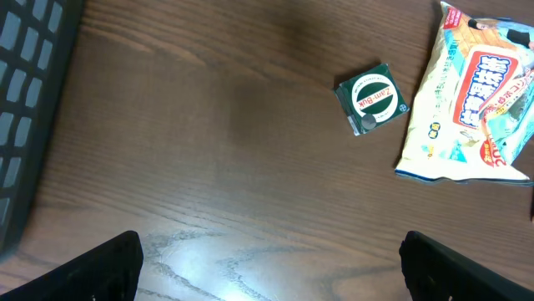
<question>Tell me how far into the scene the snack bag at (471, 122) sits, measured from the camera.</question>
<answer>The depth is 29.5 centimetres.</answer>
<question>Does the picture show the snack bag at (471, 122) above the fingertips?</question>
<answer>Yes.</answer>
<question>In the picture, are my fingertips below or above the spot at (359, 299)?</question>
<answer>The fingertips appear above the spot at (359, 299) in the picture.</answer>
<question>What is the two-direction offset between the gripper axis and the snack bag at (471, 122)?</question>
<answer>The alignment correction needed for the snack bag at (471, 122) in the gripper's own frame is 22.4 centimetres right and 2.9 centimetres down.</answer>
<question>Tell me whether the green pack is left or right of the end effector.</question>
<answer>right</answer>
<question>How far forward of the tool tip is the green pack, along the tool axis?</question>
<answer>23.1 centimetres ahead.</answer>
